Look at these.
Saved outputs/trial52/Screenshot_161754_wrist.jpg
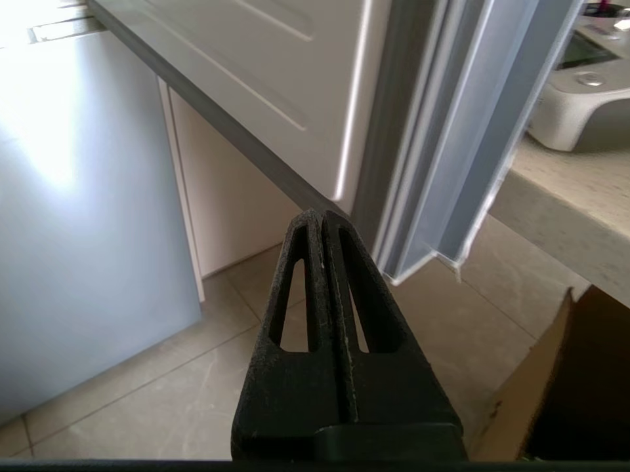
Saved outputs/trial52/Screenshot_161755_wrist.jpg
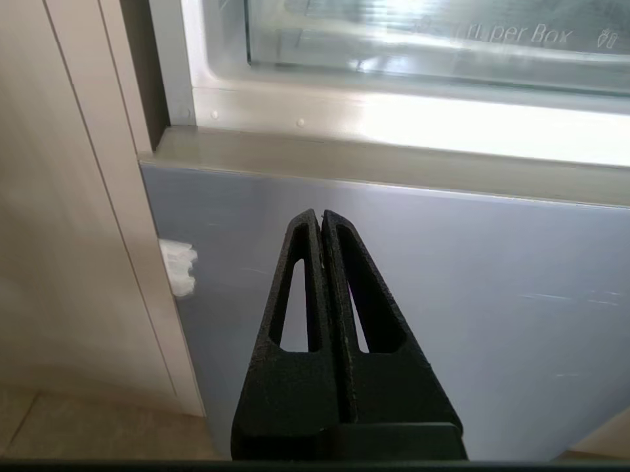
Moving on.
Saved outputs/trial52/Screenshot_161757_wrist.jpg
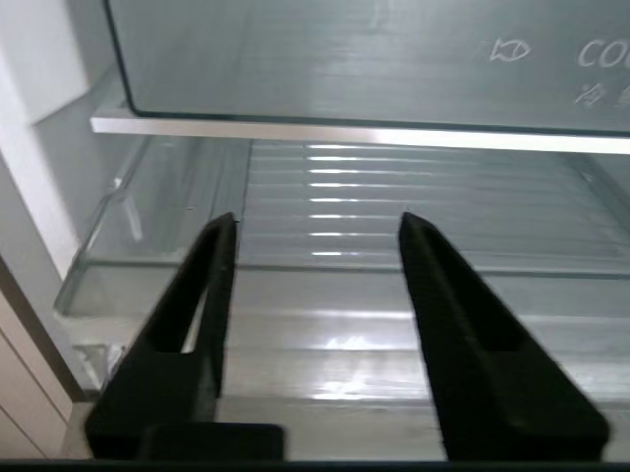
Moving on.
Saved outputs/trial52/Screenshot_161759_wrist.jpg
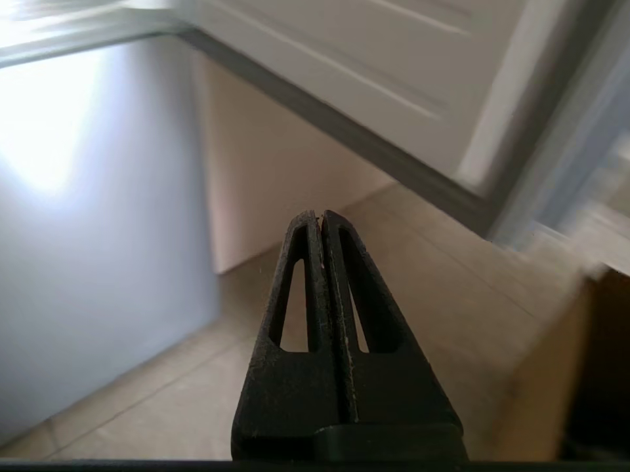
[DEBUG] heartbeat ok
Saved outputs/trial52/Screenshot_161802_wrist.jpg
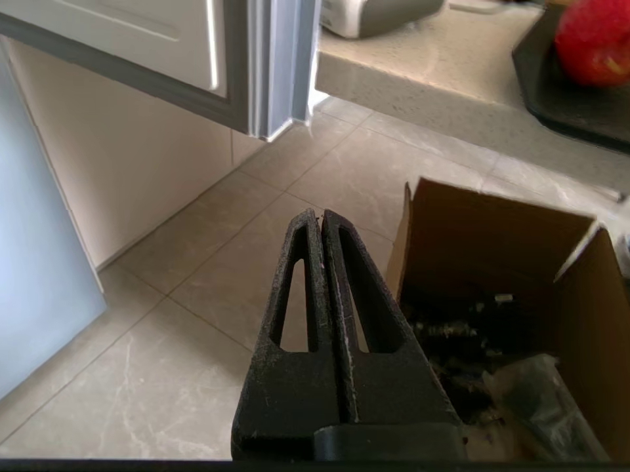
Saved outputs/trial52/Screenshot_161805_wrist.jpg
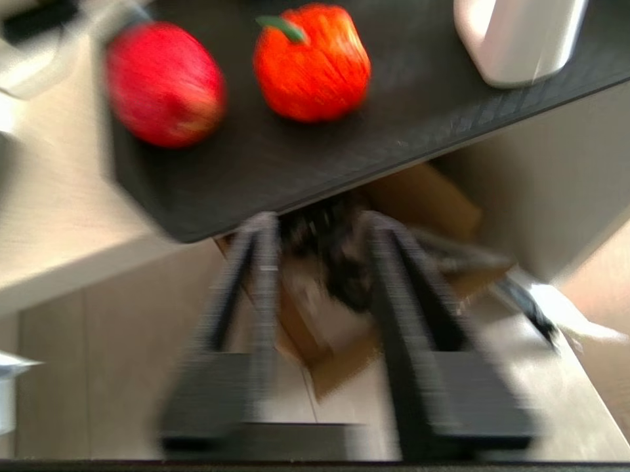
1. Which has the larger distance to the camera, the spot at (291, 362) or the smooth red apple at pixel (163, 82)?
The spot at (291, 362).
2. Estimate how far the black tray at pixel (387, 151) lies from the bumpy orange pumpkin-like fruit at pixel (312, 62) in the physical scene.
9.0 cm.
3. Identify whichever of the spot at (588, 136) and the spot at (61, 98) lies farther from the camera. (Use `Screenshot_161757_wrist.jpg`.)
The spot at (588, 136).
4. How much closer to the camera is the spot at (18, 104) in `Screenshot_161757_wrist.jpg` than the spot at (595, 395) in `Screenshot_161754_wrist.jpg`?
67.4 cm.
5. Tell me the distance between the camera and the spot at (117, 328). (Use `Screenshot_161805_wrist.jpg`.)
121.0 cm.
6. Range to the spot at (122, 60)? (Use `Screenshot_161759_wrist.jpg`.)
58.1 cm.
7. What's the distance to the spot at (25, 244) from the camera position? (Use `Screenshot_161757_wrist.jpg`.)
22.8 cm.
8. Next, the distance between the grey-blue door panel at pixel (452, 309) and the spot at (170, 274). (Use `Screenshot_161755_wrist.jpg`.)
32.1 cm.
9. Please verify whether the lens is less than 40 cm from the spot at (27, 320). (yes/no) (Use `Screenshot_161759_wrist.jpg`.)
No.
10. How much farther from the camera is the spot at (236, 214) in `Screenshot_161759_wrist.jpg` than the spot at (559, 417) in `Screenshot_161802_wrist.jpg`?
23.0 cm.
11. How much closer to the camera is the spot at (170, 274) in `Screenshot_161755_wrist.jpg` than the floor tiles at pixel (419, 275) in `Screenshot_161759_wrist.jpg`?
76.2 cm.
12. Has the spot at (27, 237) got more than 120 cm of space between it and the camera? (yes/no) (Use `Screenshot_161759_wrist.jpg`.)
No.
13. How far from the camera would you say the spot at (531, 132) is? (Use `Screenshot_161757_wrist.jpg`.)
25.0 cm.
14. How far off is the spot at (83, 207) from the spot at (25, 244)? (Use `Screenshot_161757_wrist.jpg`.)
3.8 cm.
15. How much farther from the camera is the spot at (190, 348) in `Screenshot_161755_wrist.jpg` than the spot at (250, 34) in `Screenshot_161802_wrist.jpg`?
26.7 cm.
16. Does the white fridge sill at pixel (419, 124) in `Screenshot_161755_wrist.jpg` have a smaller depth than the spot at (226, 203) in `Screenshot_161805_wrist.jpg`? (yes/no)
No.
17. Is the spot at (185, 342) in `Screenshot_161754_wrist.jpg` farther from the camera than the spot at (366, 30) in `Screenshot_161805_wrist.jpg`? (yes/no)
Yes.
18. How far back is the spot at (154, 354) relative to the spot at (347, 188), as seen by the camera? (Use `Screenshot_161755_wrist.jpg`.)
38.6 cm.
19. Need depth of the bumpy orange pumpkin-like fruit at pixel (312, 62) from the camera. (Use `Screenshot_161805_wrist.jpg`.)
32.5 cm.
